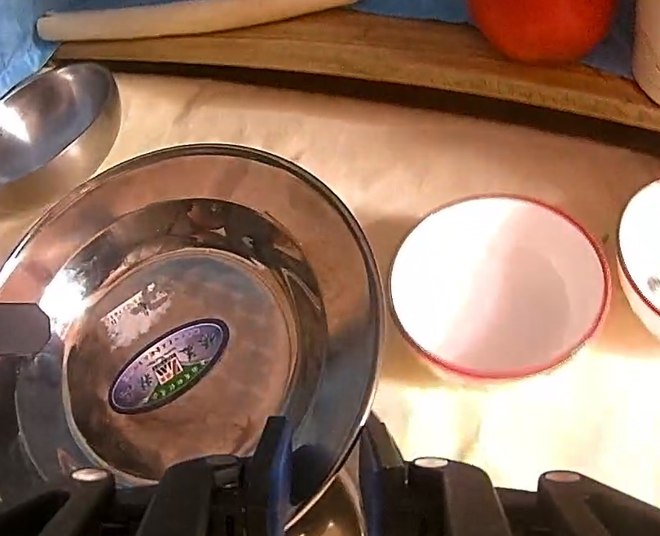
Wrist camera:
measured depth of the surface at (443, 451) ... 22.4 cm
range to the surface at (656, 497) ... 19.2 cm
distance from camera to the surface at (370, 226) ... 30.2 cm
the surface at (548, 415) or the surface at (244, 371) in front ... The surface at (244, 371)
depth at the surface at (264, 84) ... 37.2 cm
